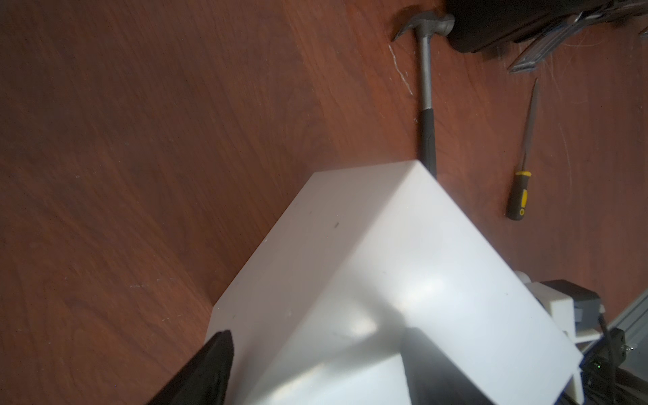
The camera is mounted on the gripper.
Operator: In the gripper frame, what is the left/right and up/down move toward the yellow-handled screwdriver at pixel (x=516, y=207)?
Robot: Move 10.5 in right and 2.1 in down.
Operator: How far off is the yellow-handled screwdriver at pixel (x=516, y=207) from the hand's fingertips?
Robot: Around 13.5 in, I'd say.
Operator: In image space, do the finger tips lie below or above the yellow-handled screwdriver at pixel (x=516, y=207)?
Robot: The finger tips appear below the yellow-handled screwdriver at pixel (x=516, y=207) in the image.
